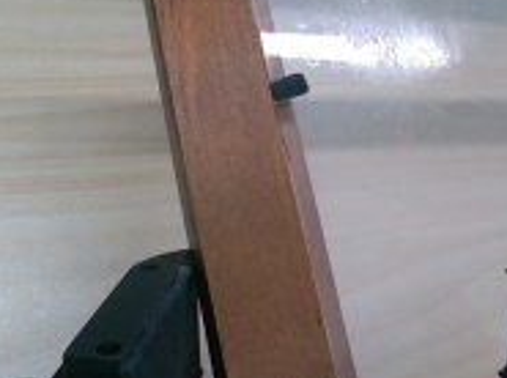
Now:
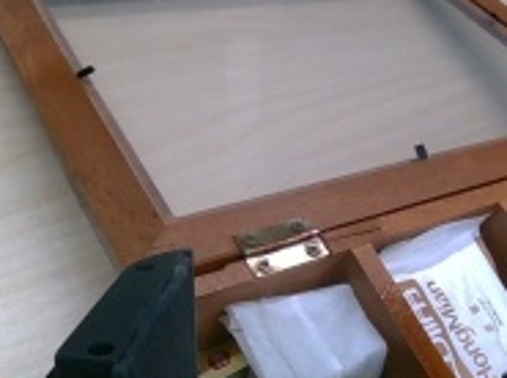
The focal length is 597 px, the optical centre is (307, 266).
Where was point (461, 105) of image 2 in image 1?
out of view
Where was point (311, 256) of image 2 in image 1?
out of view
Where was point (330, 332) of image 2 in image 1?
out of view
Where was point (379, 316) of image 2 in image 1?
out of view
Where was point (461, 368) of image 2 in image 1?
out of view
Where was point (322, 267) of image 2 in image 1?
out of view
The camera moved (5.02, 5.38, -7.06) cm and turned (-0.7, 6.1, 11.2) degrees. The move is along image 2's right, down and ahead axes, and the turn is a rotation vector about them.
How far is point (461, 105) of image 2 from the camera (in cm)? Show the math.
In image 1: out of view, so can't triangulate
Depth by eye ~ 31.5 cm
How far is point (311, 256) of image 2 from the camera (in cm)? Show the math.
In image 1: out of view, so can't triangulate
Depth by eye ~ 16.8 cm
